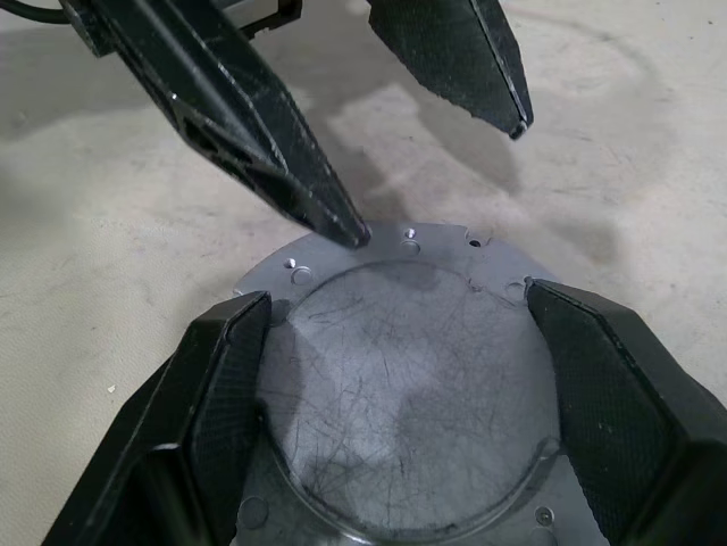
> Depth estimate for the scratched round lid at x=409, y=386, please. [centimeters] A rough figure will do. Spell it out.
Nine centimetres
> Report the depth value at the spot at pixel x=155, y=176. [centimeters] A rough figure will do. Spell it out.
Fifteen centimetres
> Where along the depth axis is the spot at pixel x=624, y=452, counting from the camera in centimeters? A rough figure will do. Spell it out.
Seven centimetres
